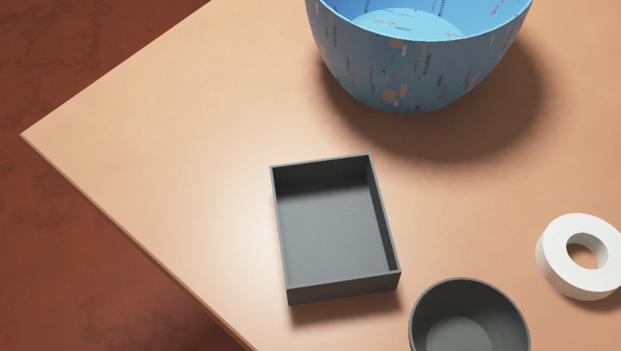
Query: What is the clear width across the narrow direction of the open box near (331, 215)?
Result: 8 cm
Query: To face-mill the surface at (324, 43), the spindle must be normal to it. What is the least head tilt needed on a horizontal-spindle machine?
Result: 8°
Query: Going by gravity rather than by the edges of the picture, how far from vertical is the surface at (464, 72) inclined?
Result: 7°
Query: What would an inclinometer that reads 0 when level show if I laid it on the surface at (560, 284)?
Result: 90°
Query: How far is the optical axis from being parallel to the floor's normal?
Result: 33°
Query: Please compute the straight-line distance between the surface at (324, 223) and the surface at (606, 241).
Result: 22 cm
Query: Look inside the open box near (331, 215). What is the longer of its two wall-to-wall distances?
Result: 11 cm
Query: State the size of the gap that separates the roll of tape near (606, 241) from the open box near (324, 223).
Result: 12 cm
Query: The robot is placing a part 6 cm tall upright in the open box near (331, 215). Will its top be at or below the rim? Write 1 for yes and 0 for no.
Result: 0
